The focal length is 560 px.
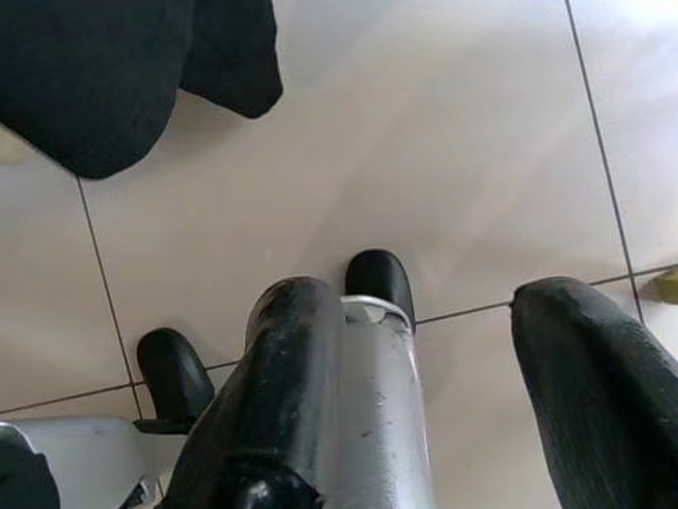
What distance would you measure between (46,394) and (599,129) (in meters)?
0.718

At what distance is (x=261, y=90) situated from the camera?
0.488 meters

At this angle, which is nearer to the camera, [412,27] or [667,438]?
[667,438]

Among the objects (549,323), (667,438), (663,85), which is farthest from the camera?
(663,85)

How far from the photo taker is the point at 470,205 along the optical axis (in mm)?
582

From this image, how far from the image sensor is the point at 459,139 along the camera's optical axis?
0.573m

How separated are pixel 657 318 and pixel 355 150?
368mm

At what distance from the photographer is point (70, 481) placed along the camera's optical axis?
38.0 centimetres

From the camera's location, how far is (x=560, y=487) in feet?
0.265

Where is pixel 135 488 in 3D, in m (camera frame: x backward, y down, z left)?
(-0.475, 0.203, 0.176)

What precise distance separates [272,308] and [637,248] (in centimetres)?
58.8

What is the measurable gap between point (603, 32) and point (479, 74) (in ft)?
0.420

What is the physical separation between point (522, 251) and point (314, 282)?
51.7 cm

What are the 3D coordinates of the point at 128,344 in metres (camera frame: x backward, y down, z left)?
(-0.661, 0.108, 0.253)

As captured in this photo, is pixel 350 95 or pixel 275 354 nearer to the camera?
pixel 275 354

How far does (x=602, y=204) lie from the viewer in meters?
0.570

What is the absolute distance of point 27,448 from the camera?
1.149 feet

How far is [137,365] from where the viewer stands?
0.661 metres

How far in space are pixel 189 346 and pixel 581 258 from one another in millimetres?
442

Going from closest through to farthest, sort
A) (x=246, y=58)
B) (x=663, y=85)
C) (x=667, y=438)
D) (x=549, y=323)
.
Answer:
(x=667, y=438), (x=549, y=323), (x=246, y=58), (x=663, y=85)

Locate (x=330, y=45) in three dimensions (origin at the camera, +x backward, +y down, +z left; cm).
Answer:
(-57.1, -21.8, 0.9)

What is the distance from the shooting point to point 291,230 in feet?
1.997

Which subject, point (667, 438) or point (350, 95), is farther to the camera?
point (350, 95)
